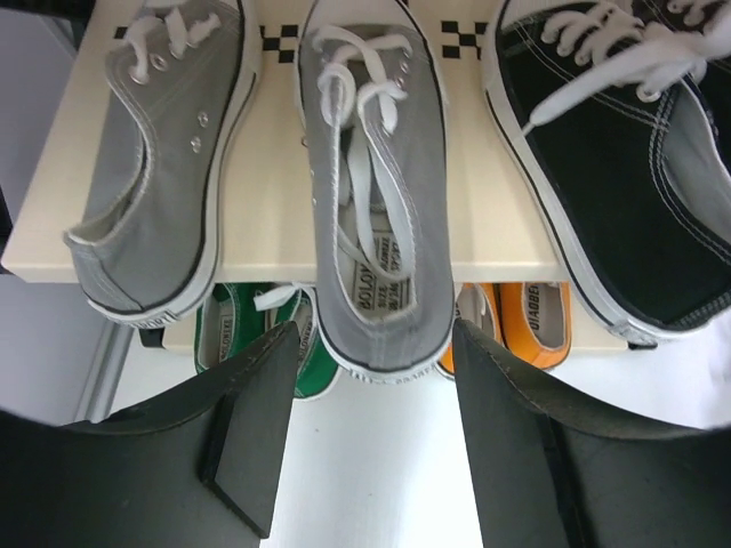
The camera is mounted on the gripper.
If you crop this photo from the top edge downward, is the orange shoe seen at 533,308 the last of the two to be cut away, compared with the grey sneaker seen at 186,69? Yes.
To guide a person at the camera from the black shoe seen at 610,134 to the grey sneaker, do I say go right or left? Left.
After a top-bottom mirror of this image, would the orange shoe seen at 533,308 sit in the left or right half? Right.
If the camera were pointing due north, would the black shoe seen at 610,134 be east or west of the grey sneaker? East.
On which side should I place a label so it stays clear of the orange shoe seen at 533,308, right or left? Left.
